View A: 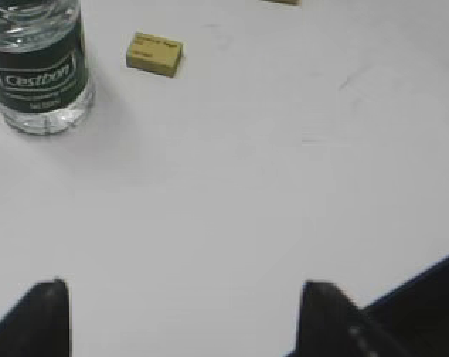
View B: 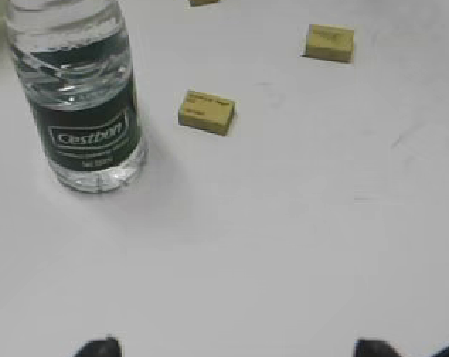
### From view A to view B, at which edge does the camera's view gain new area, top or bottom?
top

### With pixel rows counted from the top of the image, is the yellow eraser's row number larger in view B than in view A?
yes

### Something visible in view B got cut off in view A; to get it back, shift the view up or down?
up

